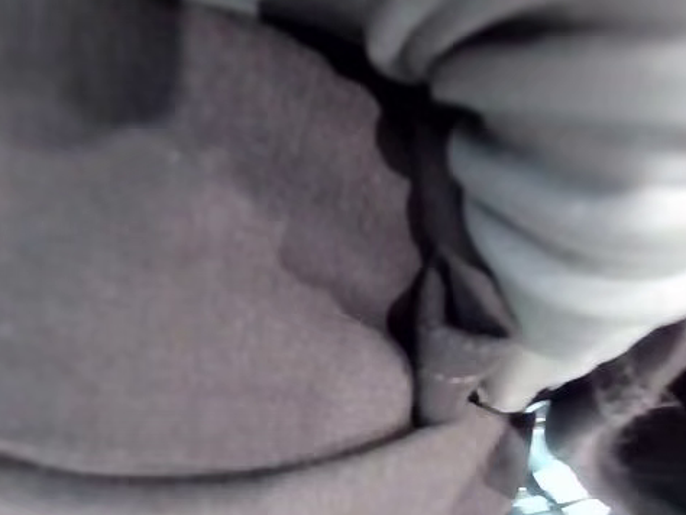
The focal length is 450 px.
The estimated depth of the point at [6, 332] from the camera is 6.5 centimetres.
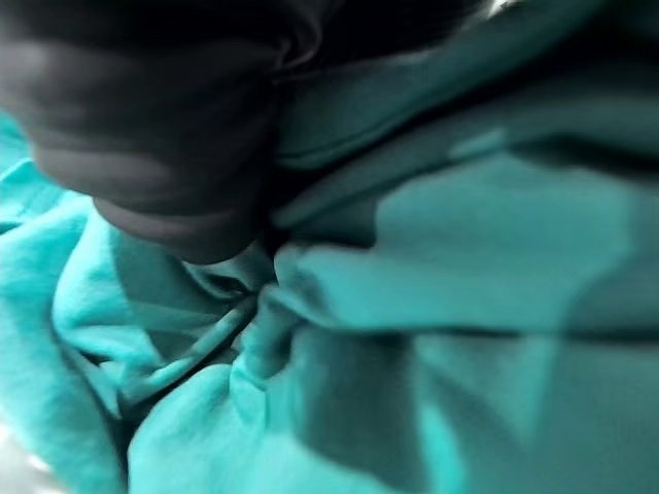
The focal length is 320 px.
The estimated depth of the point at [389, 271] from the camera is 7.0 centimetres.
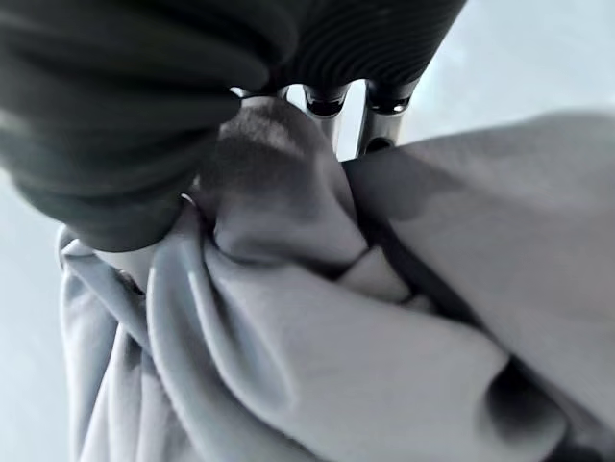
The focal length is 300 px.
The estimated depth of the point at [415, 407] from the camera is 8.4 centimetres.
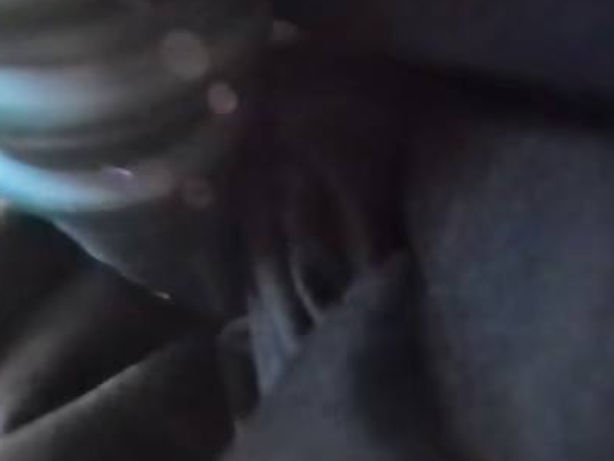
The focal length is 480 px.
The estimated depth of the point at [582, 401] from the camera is 5.9 centimetres.
